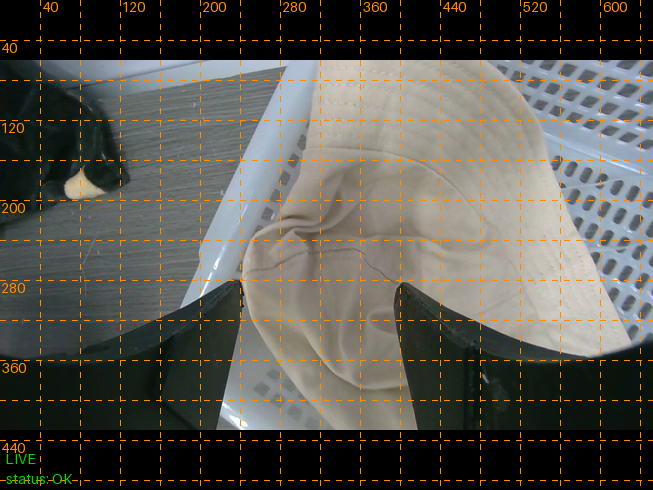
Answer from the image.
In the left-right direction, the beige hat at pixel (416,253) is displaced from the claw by 5.7 centimeters to the right.
